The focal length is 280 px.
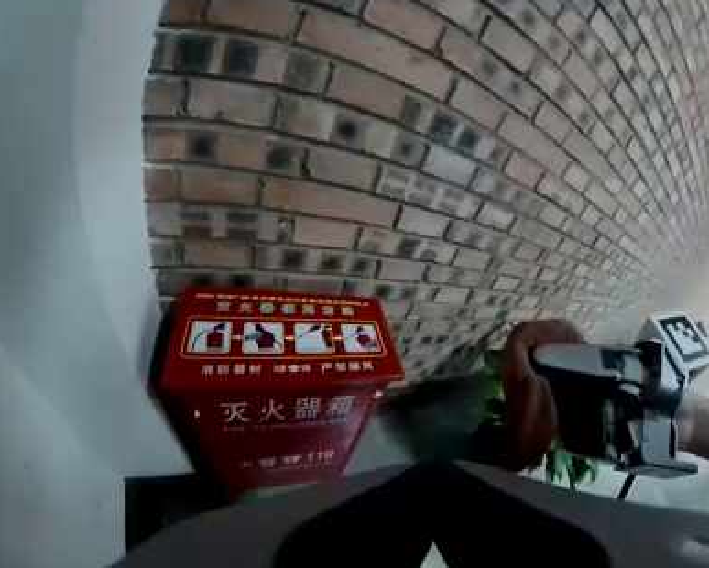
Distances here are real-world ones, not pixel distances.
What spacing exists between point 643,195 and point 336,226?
3.454 feet

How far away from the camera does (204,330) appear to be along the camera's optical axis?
1.396ft

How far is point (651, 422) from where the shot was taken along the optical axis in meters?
0.118

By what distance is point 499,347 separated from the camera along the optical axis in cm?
99.9

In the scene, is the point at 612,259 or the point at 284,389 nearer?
the point at 284,389

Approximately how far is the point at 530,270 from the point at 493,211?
299mm

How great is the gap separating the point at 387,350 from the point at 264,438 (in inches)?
11.95

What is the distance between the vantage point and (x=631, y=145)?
1.657 ft

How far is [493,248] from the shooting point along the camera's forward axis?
64.2cm

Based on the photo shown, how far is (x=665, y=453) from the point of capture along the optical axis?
99 millimetres

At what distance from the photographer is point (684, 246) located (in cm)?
98.4

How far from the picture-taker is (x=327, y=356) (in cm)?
44.4

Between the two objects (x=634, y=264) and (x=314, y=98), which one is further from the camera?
(x=634, y=264)

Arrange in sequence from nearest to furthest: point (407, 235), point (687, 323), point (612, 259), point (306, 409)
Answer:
point (687, 323)
point (306, 409)
point (407, 235)
point (612, 259)

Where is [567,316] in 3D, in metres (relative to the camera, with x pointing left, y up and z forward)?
(-0.954, -0.118, 1.006)

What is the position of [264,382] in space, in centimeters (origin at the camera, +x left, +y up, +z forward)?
(13.1, -13.4, 38.2)

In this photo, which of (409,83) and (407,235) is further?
(407,235)

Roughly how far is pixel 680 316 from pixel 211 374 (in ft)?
1.871

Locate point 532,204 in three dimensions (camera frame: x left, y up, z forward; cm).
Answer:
(-41.6, 21.2, 58.0)

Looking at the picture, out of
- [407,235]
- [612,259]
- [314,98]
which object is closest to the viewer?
[314,98]

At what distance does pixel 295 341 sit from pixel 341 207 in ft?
0.787

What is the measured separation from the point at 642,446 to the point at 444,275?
0.569 meters

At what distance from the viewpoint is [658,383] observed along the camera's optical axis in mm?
123
